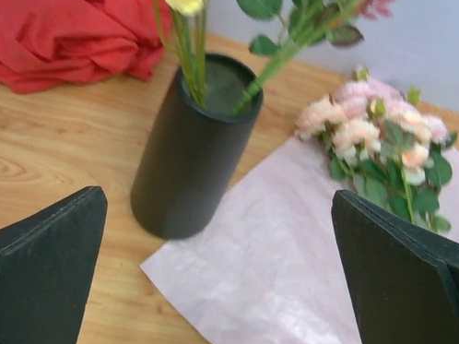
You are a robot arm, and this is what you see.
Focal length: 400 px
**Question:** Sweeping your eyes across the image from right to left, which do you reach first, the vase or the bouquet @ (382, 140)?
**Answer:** the bouquet

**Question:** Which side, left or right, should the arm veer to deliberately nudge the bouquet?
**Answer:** right

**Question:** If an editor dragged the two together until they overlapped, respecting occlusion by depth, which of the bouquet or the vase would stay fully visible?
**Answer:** the vase

